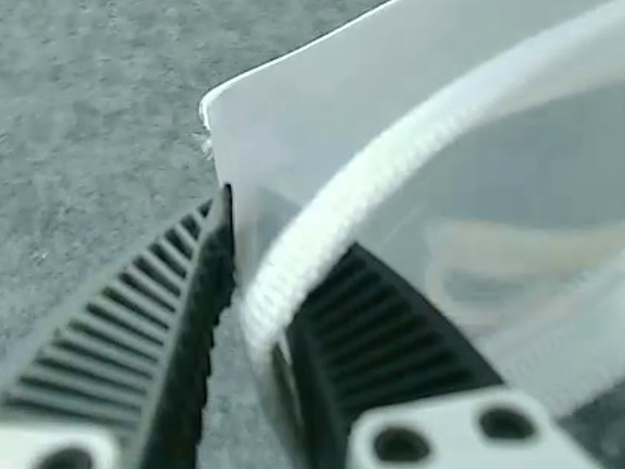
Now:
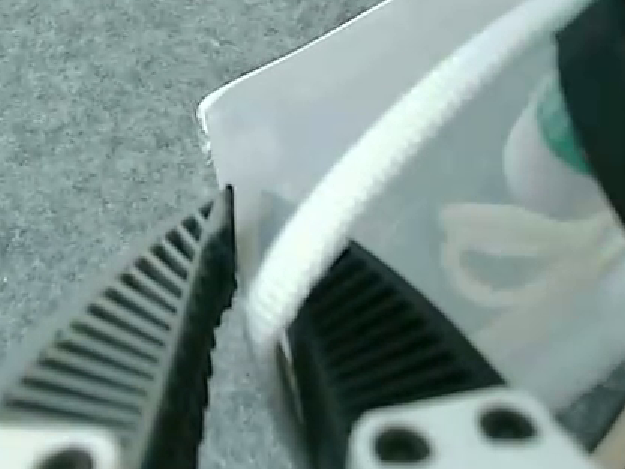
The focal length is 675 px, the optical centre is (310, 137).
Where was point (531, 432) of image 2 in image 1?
on the gripper
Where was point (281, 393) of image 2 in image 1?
on the gripper
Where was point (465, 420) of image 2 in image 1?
on the gripper
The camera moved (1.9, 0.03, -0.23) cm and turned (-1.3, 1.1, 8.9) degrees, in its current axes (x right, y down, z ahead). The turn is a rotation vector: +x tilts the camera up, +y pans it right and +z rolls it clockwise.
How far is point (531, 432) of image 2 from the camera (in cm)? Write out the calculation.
Match in image 1: it moves with the camera, so can't triangulate
Depth by eye ≈ 7.2 cm
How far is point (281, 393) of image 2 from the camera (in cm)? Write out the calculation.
Match in image 1: it moves with the camera, so can't triangulate
Depth by eye ≈ 10.9 cm
